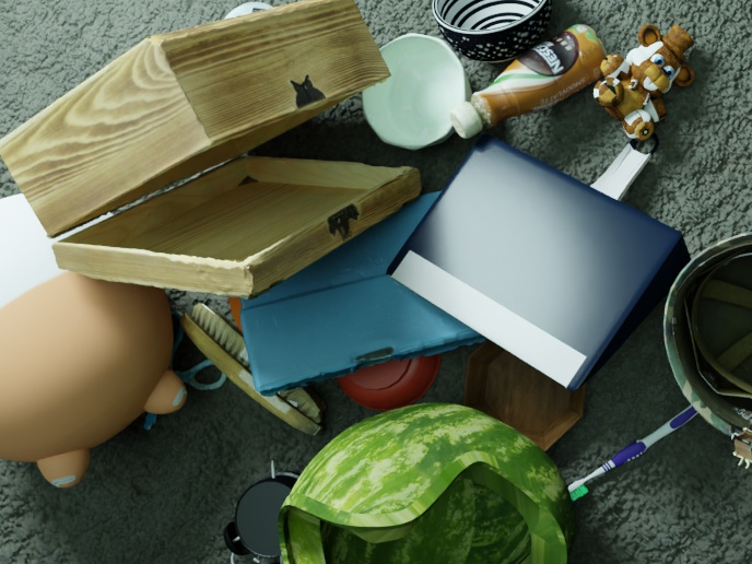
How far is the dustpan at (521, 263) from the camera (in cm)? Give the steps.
Opposite edges: (442, 190), (642, 320)
True size ≈ 23.0 cm
Apparent size = √((642 − 442)² + (320 − 190)²) = 239 px
Focal length ≈ 1000 px
Depth = focal length × true size ÷ apparent size = 1000 × 23.0 ÷ 239 = 96.2 cm
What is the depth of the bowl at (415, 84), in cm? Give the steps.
Opposite edges: (415, 33), (415, 150)
True size ≈ 12.1 cm
Apparent size = 150 − 33 = 117 px
Depth = focal length × true size ÷ apparent size = 1000 × 12.1 ÷ 117 = 103.4 cm
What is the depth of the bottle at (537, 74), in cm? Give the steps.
Opposite edges: (452, 124), (602, 42)
True size ≈ 17.1 cm
Apparent size = √((602 − 452)² + (124 − 42)²) = 171 px
Depth = focal length × true size ÷ apparent size = 1000 × 17.1 ÷ 171 = 100.0 cm
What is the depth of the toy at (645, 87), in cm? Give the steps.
Opposite edges: (608, 113), (692, 38)
True size ≈ 11.2 cm
Apparent size = √((692 − 608)² + (113 − 38)²) = 113 px
Depth = focal length × true size ÷ apparent size = 1000 × 11.2 ÷ 113 = 99.1 cm
